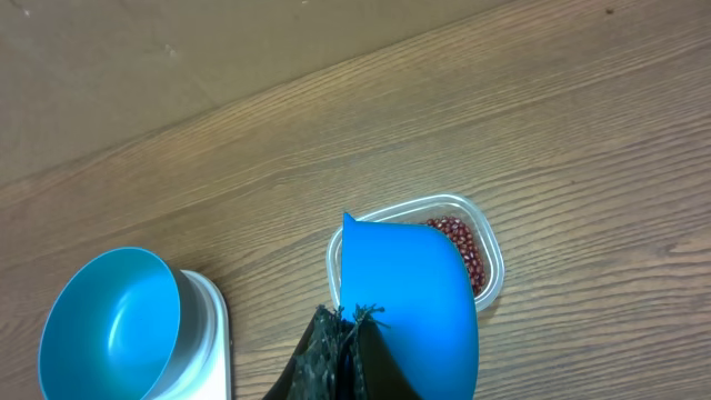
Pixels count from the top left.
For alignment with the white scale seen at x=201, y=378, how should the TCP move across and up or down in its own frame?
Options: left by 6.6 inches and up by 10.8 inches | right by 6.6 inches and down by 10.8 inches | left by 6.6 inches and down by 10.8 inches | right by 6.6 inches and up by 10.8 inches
left by 6.6 inches and down by 10.8 inches
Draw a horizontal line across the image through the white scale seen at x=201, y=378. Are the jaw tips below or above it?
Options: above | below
above
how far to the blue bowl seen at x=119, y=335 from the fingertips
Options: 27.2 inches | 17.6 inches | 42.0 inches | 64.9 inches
17.6 inches
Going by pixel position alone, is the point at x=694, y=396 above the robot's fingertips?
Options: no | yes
no
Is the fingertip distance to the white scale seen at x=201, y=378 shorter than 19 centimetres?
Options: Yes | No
No
